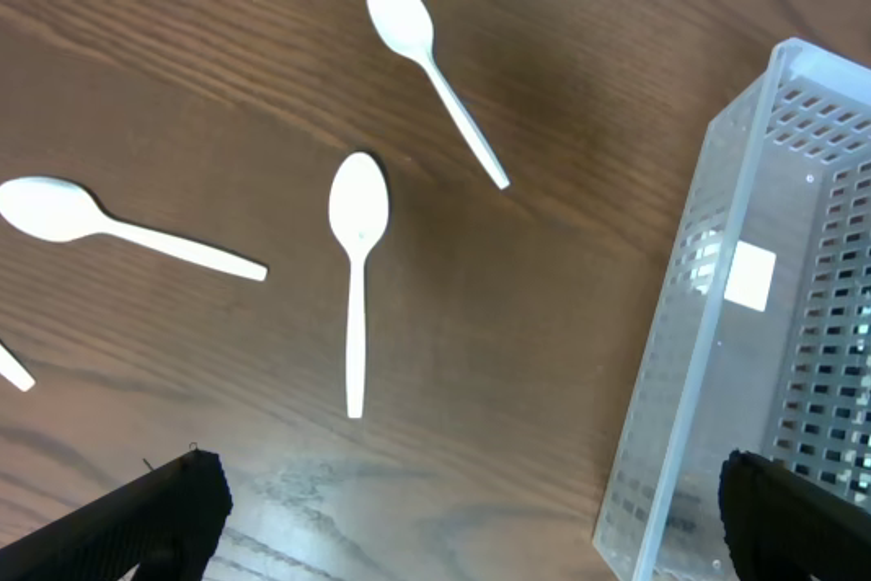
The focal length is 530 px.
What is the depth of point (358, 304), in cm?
34.4
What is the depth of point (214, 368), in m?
0.328
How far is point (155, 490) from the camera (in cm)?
7.6
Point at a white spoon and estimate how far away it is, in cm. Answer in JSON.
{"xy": [359, 206], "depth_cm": 34.6}
